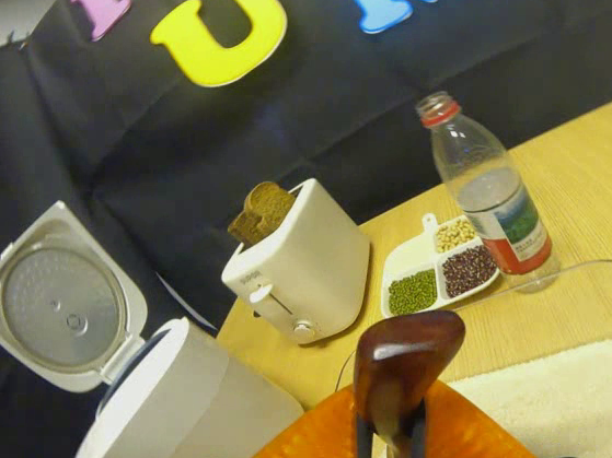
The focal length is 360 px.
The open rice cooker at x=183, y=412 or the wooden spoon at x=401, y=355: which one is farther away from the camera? the open rice cooker
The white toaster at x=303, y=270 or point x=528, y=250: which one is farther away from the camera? the white toaster at x=303, y=270
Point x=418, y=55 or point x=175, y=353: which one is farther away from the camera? point x=418, y=55
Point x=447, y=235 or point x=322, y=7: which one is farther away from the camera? point x=322, y=7
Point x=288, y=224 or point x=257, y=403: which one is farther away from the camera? point x=288, y=224
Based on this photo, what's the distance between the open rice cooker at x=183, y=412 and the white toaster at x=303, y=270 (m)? about 0.246 m
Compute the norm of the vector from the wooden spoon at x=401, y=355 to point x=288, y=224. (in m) about 0.373 m
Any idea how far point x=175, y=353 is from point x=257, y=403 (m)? about 0.097 m
